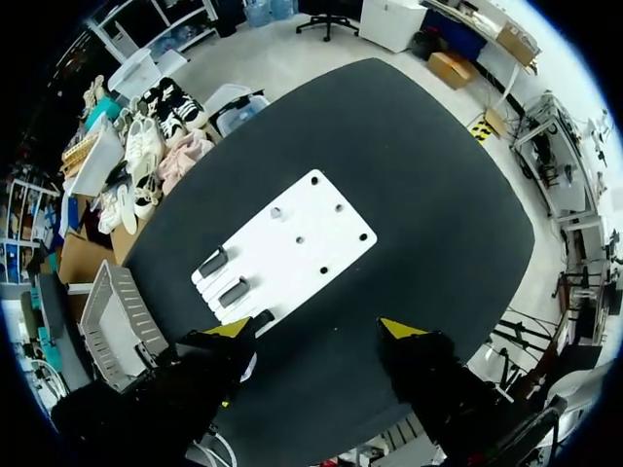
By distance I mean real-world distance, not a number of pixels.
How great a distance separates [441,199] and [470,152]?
0.571ft

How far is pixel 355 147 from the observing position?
342 mm

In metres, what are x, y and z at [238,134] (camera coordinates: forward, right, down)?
(0.353, -0.156, -0.222)

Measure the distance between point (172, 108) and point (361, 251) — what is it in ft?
2.927

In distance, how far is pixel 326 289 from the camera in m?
0.324

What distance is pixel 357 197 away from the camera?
334mm

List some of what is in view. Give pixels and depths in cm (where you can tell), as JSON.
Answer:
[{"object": "basket", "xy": [118, 311]}, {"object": "white board", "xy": [283, 248], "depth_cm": 32.4}]

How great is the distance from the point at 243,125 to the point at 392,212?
339mm

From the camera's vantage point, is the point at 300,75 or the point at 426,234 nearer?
the point at 426,234

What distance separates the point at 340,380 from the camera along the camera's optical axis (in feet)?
1.020

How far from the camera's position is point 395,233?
0.328 metres

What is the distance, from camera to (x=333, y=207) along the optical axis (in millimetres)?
326

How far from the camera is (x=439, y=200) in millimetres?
330

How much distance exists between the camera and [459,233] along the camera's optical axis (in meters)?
0.325

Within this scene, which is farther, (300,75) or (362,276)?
(300,75)

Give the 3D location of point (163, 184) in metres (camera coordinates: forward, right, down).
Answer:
(0.562, -0.544, -0.214)

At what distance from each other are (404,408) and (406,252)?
33.5cm

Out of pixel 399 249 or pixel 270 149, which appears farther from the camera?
pixel 270 149
